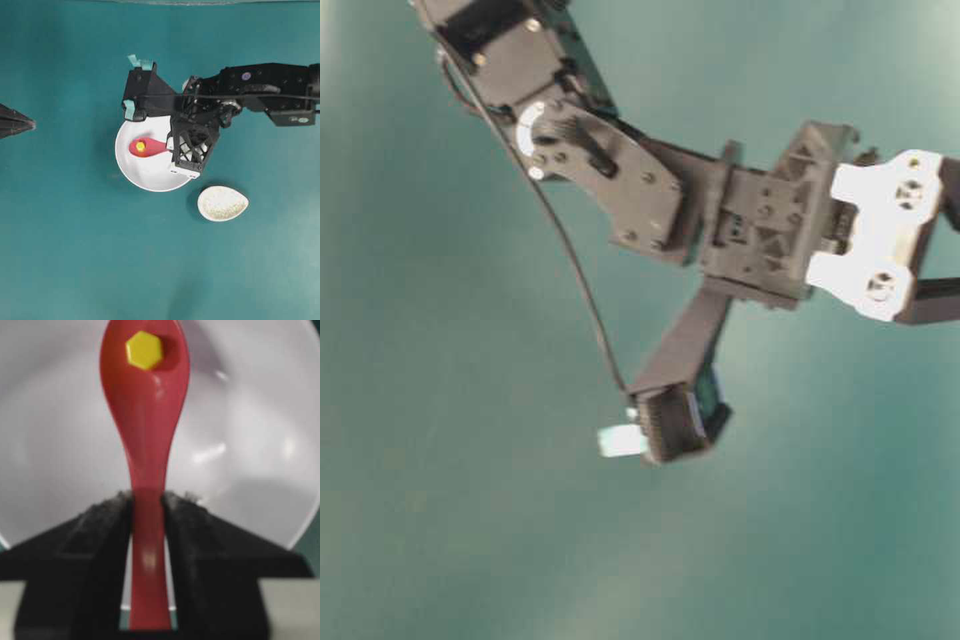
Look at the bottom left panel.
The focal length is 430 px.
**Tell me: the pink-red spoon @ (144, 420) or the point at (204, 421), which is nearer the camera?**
the pink-red spoon @ (144, 420)

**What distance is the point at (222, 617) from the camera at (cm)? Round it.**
7 cm

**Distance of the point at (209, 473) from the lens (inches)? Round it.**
9 in

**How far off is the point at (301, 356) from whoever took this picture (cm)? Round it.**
15 cm

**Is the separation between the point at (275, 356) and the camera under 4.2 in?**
no

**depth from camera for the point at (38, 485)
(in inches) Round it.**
8 in

